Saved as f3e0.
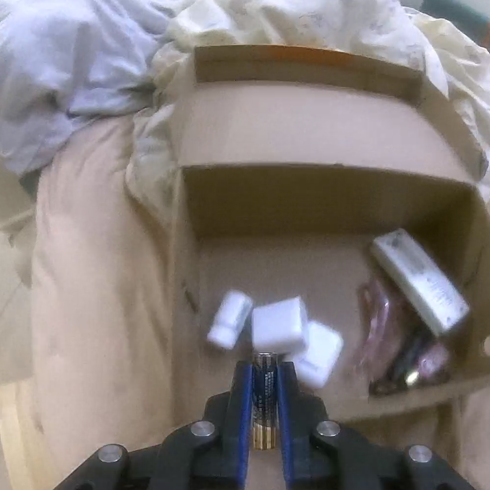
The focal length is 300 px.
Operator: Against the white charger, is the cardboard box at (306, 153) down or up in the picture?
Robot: up
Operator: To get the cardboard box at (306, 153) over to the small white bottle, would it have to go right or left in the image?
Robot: left
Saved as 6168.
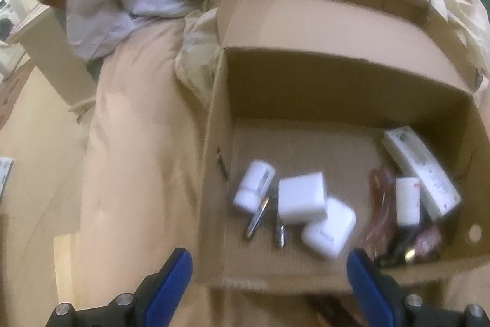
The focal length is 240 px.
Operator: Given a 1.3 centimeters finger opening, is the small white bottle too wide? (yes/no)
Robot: Yes.
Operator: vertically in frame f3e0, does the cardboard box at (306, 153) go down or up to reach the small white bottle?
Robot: down
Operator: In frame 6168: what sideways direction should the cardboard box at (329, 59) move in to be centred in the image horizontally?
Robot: left
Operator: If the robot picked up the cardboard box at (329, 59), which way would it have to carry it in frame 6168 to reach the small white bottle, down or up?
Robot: down
